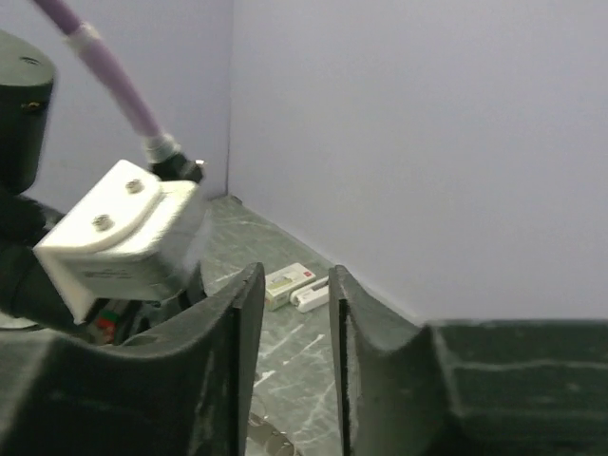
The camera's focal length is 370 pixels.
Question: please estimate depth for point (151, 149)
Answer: About 0.15 m from the camera.

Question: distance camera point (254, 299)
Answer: 0.14 m, roughly.

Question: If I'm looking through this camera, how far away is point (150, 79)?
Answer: Its depth is about 0.76 m.

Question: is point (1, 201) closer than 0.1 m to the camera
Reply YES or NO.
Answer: NO

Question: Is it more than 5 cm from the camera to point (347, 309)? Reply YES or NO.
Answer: YES

